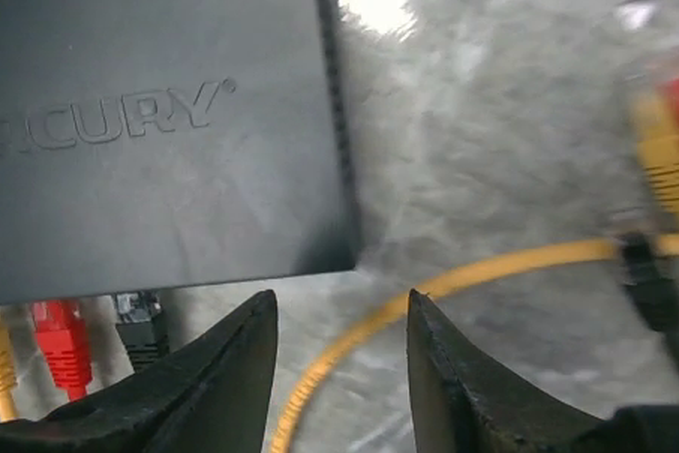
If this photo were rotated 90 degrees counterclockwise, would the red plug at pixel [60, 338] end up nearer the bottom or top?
Bottom

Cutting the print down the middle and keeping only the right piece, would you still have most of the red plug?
No

